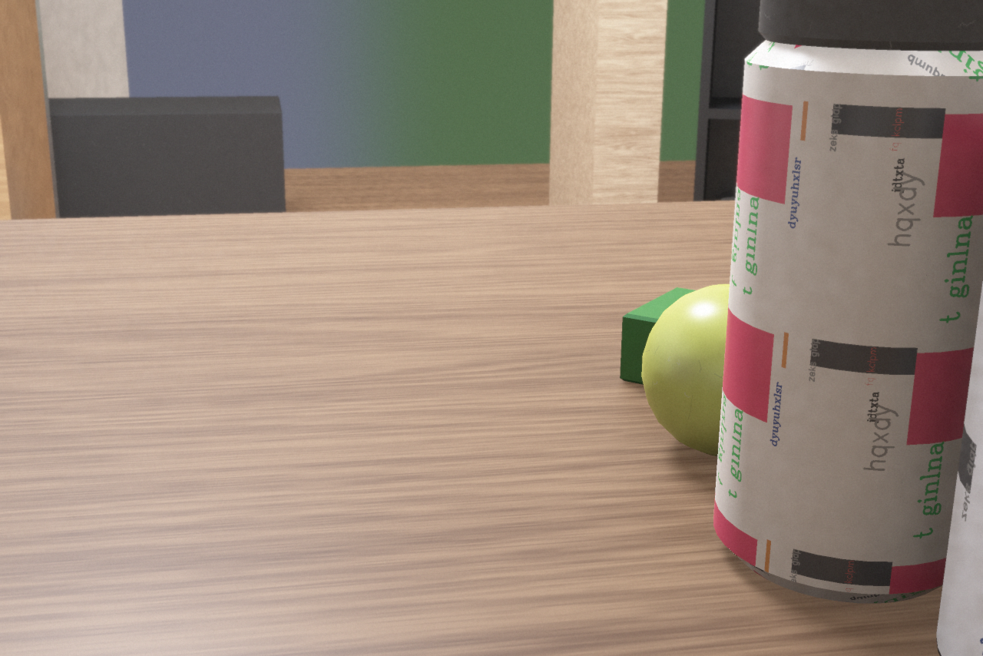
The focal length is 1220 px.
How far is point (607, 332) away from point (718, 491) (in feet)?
0.682

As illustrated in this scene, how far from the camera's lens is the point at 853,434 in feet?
0.958

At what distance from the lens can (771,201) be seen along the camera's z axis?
0.292 metres

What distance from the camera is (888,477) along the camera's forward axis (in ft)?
0.963

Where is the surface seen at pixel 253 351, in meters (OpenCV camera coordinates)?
(-0.099, 0.010, 0.504)

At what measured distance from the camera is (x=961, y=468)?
0.879ft

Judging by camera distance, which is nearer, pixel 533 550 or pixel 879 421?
pixel 879 421

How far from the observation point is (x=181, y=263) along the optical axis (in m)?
0.646

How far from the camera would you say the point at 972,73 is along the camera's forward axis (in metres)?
0.267

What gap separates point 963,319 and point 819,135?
5.5 centimetres

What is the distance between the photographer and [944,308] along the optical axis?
28.2 centimetres

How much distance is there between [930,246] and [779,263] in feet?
0.114

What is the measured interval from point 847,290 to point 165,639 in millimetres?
181

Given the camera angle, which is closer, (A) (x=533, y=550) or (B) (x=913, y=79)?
(B) (x=913, y=79)

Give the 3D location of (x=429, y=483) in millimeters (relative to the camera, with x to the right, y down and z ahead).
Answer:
(-19, 48, 379)

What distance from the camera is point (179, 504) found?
362 millimetres

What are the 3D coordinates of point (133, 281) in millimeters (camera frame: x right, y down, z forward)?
(-180, -23, 610)

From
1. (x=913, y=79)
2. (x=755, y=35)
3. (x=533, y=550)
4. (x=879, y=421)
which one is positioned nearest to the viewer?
(x=913, y=79)

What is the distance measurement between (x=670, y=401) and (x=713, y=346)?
0.023 metres

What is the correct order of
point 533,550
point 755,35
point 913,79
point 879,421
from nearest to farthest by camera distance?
point 913,79, point 879,421, point 533,550, point 755,35

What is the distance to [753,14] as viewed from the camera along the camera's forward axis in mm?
1982

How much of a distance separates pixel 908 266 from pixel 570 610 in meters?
0.117
